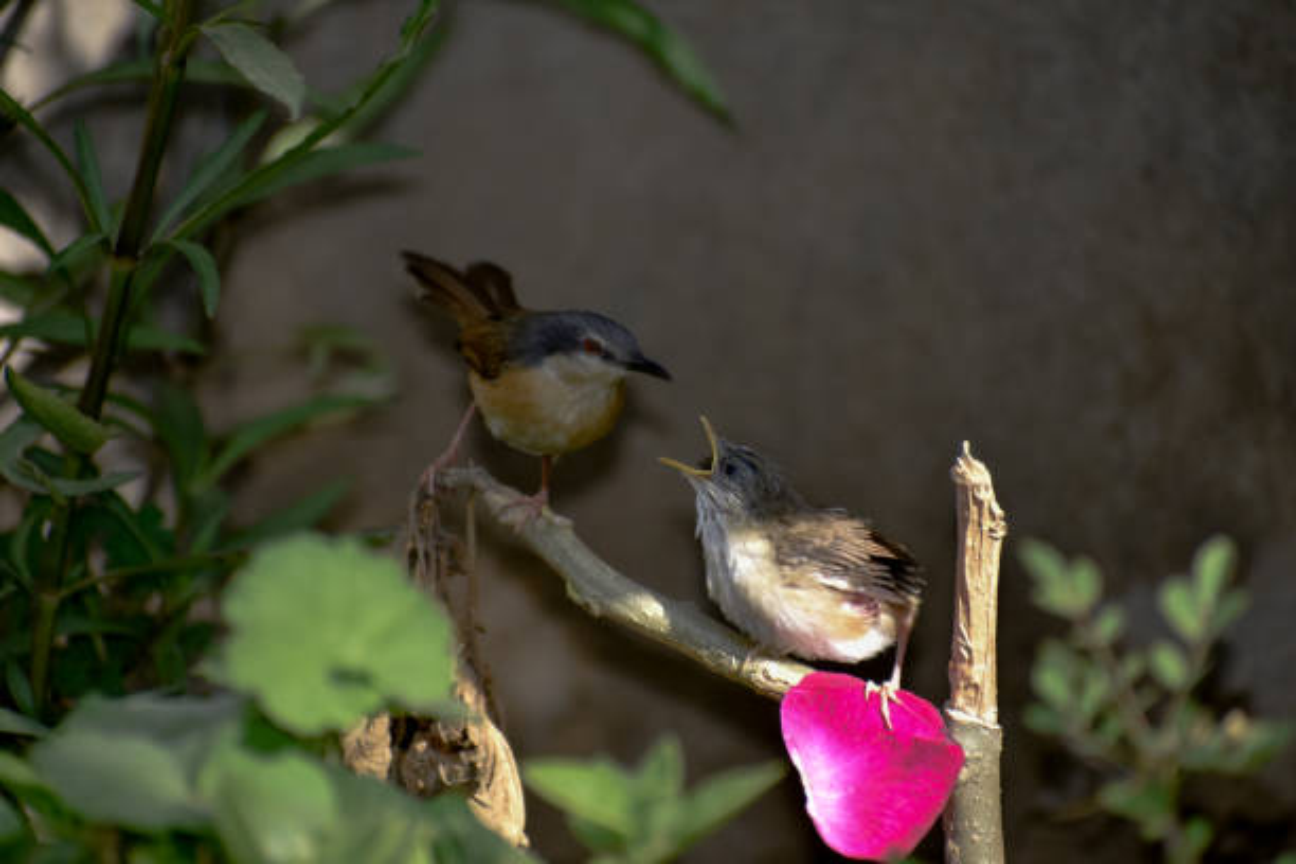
Estimate the bare wooden stick at 632,594's real width, not how big it looks in the image. Tell me briefly. Maybe 1.2 centimeters.
In the real world, how long is the small bird perched on branch at 799,564? Tell me briefly. I'd guess 9.5 centimeters.
Estimate, in the real 3D scene, the distance from the adult bird at 532,365 to the small bird perched on branch at 799,564. Tell me briefly. approx 16.4 centimeters
